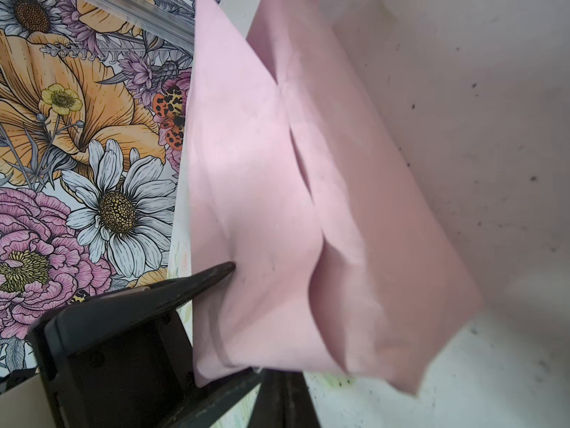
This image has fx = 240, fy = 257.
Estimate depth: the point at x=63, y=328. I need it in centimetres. 10.8 cm
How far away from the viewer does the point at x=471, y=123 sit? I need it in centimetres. 10.3 cm
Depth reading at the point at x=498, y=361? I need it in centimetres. 8.7 cm
